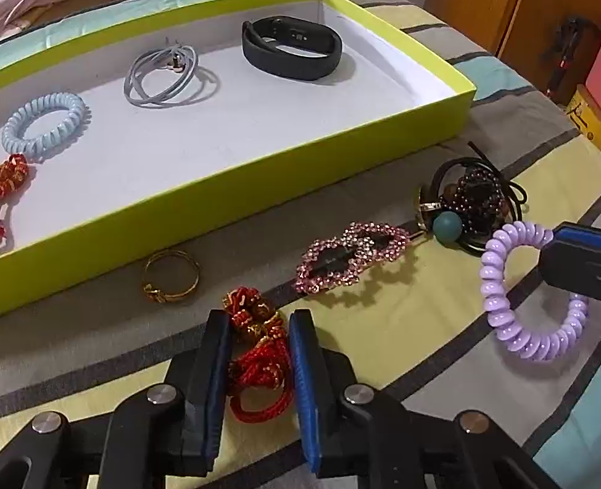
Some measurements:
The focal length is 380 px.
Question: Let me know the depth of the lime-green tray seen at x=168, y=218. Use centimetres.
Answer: 12.4 cm.

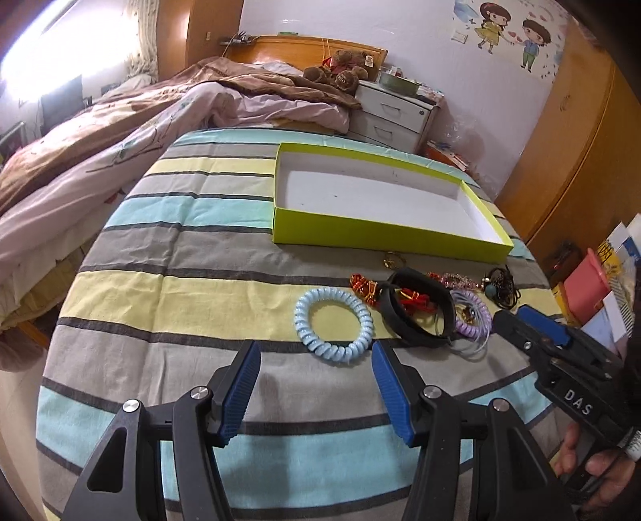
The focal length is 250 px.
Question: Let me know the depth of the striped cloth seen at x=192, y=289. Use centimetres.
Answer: 15.7 cm.

